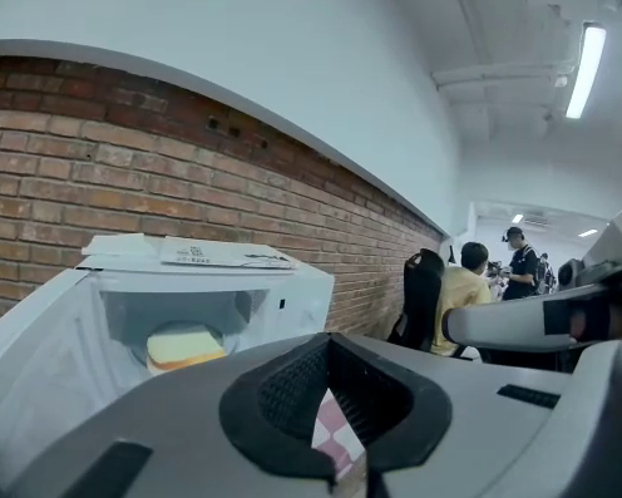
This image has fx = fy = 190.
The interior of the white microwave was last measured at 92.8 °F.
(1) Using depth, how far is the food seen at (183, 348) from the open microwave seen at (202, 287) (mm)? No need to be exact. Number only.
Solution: 156
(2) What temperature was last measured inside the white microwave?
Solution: 92.8 °F
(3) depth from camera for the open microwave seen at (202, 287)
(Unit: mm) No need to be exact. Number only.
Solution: 276
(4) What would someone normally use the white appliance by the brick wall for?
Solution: It looks like a microwave, which is normally used for heating food.
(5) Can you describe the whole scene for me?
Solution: A gripper is in front of an open white microwave with a yellow and white, bread-like item inside, next to a brick wall. In the background on the right, several people are in a white room with bright ceiling lights, including one in a yellow top and one in dark clothes and a cap.
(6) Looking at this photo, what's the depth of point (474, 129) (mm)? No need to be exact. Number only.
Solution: 1863
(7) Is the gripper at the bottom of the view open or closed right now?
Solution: It looks open.
